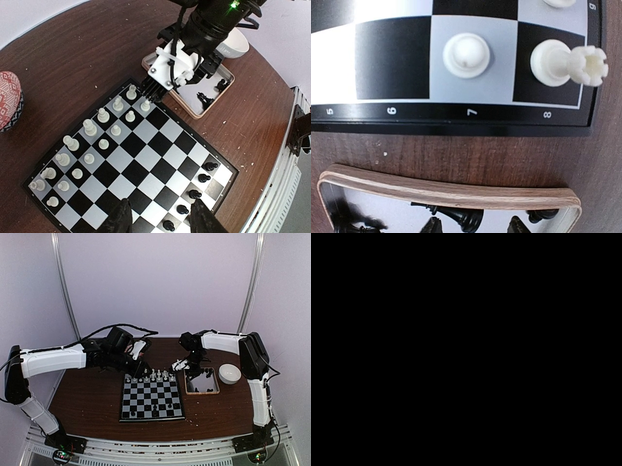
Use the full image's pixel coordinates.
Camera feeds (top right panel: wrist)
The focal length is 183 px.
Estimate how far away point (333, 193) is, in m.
0.09
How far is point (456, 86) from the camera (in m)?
0.07
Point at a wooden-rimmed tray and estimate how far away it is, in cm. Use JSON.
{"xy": [453, 190], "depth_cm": 9.1}
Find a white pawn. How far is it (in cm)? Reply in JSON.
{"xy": [466, 55], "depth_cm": 5.8}
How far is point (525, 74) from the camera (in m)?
0.07
